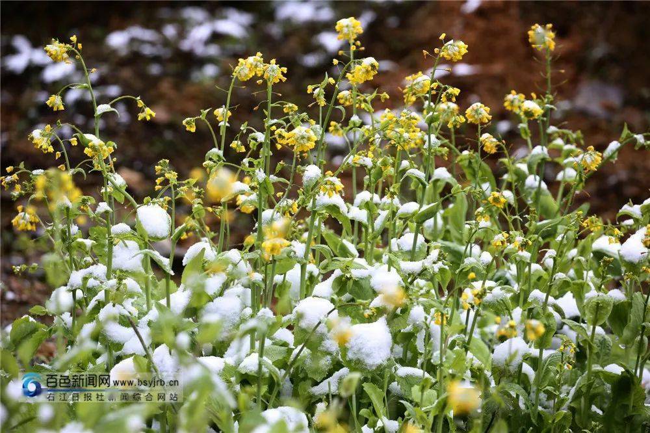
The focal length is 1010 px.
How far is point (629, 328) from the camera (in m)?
1.347
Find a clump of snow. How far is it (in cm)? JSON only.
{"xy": [370, 344], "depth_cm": 121.3}
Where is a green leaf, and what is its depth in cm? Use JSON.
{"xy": [634, 319], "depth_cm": 134.5}
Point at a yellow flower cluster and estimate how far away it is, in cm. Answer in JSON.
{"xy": [403, 129], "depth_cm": 133.4}
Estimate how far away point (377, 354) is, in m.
1.213
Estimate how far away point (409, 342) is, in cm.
134.2
